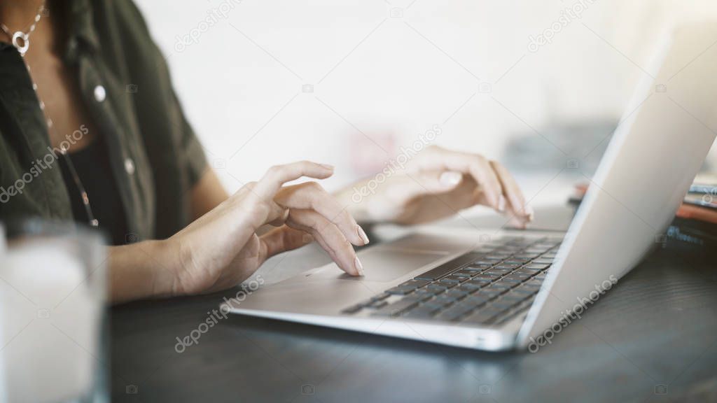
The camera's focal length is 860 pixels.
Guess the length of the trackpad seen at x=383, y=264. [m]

My estimate is 0.13 m.

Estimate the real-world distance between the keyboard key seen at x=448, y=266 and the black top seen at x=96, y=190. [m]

Roughly 0.55 m in a straight line.

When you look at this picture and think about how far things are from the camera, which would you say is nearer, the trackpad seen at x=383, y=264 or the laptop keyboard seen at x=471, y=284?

Pretty sure it's the laptop keyboard.

